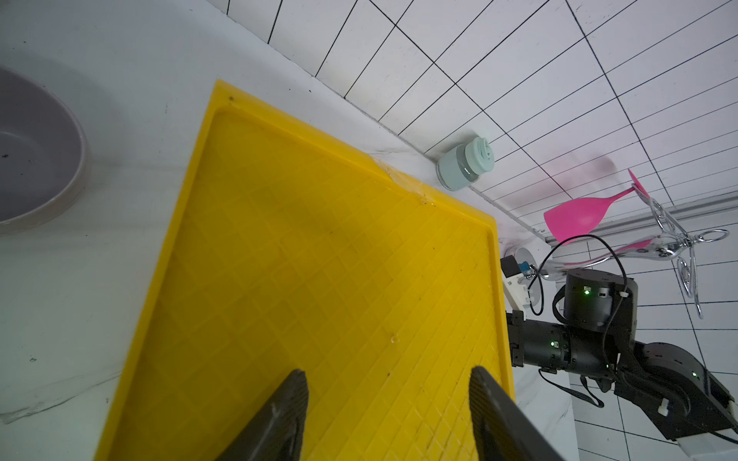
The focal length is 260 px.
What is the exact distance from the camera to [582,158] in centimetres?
54.6

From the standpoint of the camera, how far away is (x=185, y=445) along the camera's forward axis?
7.6cm

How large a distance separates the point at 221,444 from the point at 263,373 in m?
0.021

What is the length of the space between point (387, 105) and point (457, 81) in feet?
0.410

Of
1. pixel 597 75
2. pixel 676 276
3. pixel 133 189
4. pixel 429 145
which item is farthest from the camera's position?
pixel 676 276

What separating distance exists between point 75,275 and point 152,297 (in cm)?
23.3

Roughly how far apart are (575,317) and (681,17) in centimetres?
37.8

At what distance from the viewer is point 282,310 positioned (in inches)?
4.00

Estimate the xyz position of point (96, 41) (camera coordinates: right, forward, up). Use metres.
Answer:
(-0.286, 0.259, 0.178)

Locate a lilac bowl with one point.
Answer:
(35, 160)

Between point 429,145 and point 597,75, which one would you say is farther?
point 429,145

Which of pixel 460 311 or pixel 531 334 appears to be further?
pixel 531 334

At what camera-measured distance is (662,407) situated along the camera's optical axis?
258mm

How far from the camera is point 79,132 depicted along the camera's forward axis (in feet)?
0.625

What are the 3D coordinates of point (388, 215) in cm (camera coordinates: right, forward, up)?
(0.4, 14.7, 0.8)

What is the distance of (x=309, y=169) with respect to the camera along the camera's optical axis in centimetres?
12.3

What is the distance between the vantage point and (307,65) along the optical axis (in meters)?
0.421

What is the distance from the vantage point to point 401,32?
369 mm
